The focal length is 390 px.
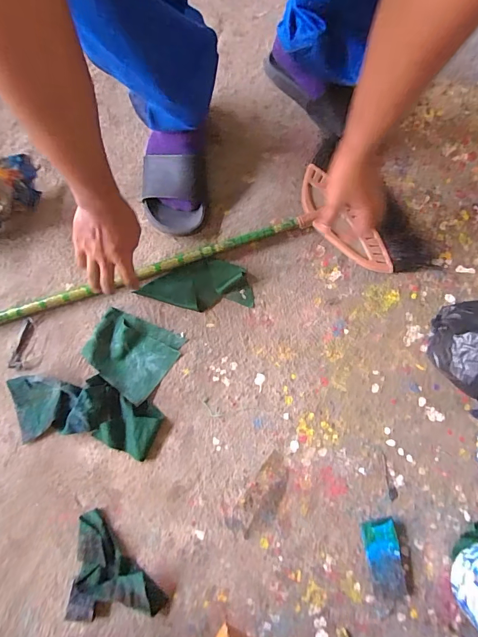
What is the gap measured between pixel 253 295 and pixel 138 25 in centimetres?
39.2

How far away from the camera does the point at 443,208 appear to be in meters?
0.67

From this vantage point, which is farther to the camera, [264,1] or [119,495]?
[264,1]

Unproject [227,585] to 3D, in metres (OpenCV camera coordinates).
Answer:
(-0.017, 0.390, 0.563)

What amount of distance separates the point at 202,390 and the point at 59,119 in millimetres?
414

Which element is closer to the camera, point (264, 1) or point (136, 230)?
point (136, 230)

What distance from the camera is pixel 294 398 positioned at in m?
0.62

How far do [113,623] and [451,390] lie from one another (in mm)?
611

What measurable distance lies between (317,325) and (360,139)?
0.948 ft

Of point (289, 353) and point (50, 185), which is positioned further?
point (50, 185)

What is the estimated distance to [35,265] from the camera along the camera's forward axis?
2.238 ft

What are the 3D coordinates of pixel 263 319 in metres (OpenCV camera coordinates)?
(0.041, 0.002, 0.646)

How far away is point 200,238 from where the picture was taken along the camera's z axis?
0.66 metres

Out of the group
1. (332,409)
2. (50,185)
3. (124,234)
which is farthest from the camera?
(50,185)

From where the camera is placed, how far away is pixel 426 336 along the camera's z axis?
2.036ft

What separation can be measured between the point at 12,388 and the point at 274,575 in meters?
0.50

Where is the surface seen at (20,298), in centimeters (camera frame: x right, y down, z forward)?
(-37.6, -3.4, 66.5)

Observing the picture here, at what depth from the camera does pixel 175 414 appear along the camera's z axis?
620 mm

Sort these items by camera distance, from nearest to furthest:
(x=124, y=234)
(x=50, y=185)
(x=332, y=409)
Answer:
1. (x=124, y=234)
2. (x=332, y=409)
3. (x=50, y=185)

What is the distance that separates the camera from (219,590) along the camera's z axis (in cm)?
56.1

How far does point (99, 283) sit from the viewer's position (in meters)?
0.60

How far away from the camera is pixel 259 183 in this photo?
0.70 metres

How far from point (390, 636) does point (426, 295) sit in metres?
0.50
